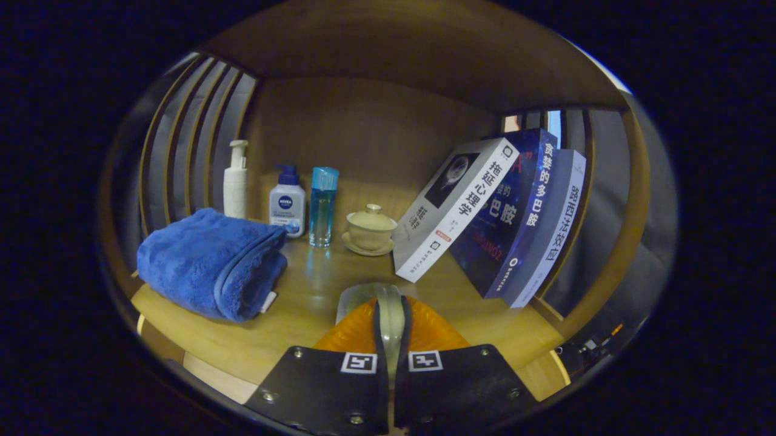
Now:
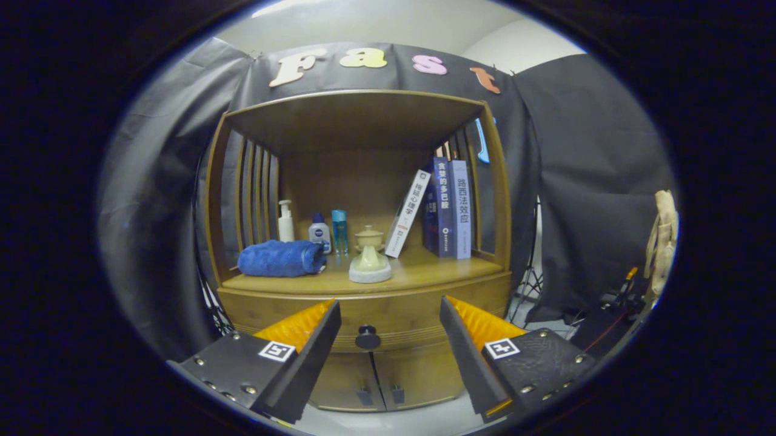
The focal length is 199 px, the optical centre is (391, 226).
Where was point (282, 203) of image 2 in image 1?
[235, 145]
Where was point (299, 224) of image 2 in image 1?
[261, 178]
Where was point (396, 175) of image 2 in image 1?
[438, 132]
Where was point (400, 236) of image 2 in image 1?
[433, 251]
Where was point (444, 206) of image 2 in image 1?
[530, 221]
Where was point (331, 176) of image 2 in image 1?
[332, 108]
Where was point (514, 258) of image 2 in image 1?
hidden
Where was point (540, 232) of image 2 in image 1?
hidden
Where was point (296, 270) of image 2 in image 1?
[212, 317]
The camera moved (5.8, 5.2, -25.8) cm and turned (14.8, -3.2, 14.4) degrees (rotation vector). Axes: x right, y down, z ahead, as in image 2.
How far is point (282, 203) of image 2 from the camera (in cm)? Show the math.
Same point in image 1: (235, 145)
Lens distortion: too large to triangulate
Depth ≈ 50.1 cm
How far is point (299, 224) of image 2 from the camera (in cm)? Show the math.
Same point in image 1: (261, 178)
Lens distortion: too large to triangulate
Depth ≈ 59.7 cm
